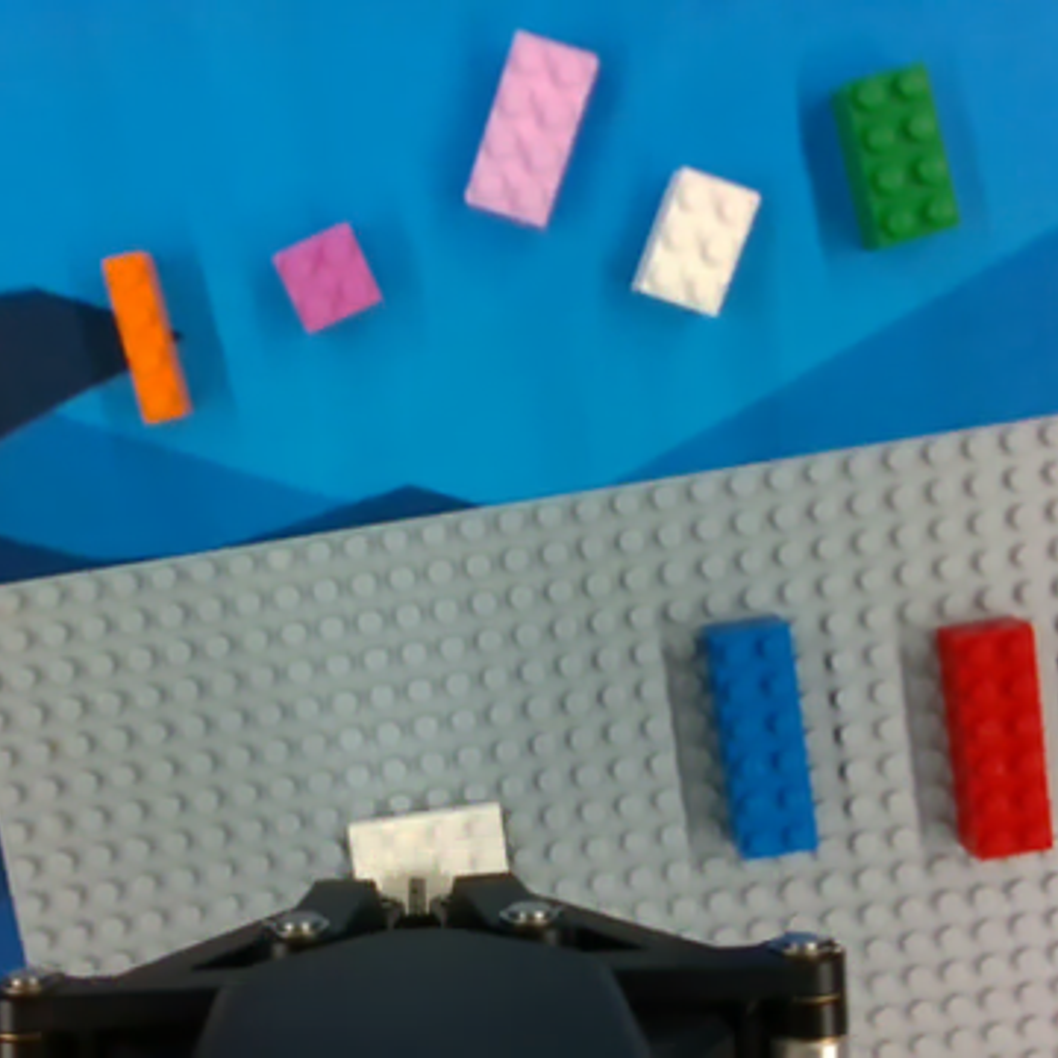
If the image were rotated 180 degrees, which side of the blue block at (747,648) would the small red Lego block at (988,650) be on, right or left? left
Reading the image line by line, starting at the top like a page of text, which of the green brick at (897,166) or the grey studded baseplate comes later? the grey studded baseplate
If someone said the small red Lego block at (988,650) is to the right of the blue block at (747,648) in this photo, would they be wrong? no
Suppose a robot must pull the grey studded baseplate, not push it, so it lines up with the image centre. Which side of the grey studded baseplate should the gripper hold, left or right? right
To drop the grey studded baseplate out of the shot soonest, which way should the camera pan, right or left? right
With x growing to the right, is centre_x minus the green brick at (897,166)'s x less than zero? yes
